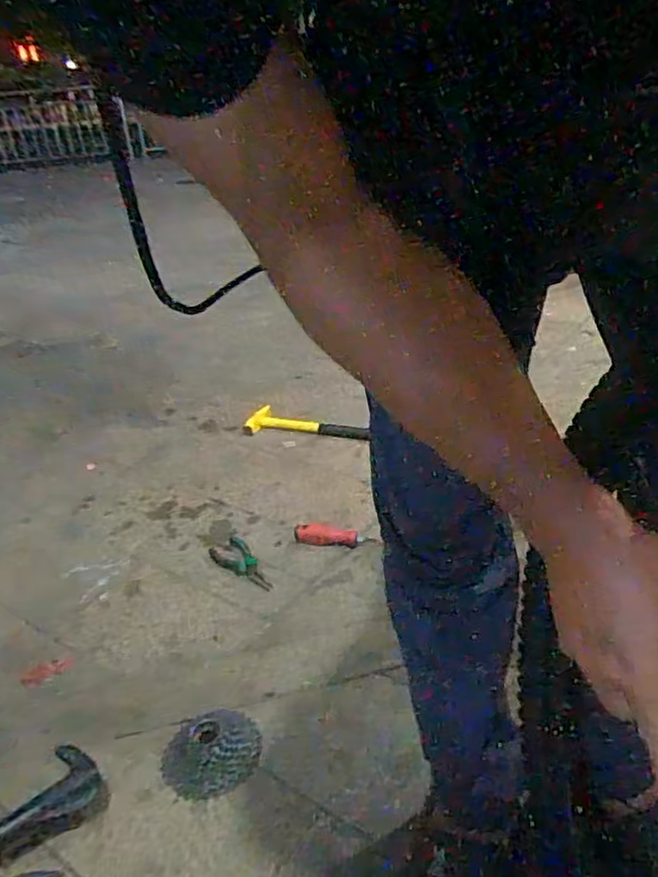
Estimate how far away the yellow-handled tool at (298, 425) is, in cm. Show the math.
Opposite edges: (245, 420), (369, 429)
True size parallel to the image plane ≈ 28.7 cm
Apparent size = √((369 - 245)² + (429 - 420)²) = 124 px
Focal length ≈ 670 px
Distance from the camera = focal length × true size / apparent size = 670 × 28.7 / 124 = 155.1 cm
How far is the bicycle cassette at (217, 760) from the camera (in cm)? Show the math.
Opposite edges: (162, 755), (261, 755)
True size parallel to the image plane ≈ 12.3 cm
Apparent size = 261 - 162 = 99 px
Distance from the camera = focal length × true size / apparent size = 670 × 12.3 / 99 = 83.2 cm
